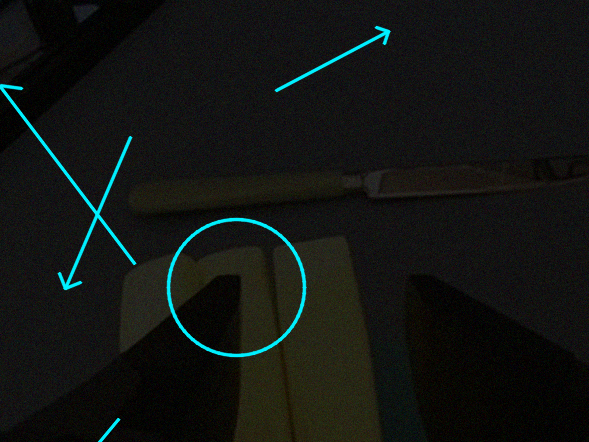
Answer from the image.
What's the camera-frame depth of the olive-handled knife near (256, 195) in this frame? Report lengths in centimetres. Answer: about 28.2cm
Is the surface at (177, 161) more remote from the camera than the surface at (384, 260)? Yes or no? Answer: yes
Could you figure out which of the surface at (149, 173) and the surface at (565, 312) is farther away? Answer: the surface at (149, 173)
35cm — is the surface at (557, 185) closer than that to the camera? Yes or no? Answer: yes
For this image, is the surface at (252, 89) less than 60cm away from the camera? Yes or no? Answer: yes
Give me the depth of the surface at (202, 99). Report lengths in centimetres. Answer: about 35.8cm
